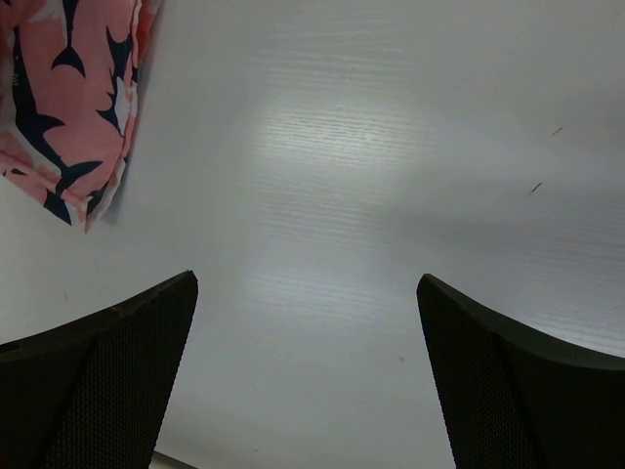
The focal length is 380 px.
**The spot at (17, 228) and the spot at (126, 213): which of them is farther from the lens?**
spot at (17, 228)

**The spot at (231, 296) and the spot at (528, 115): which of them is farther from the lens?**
spot at (231, 296)

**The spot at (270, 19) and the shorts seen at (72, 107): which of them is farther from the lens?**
shorts seen at (72, 107)

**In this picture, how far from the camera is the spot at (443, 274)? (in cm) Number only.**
28.4

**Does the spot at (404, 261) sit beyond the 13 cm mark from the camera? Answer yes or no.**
yes

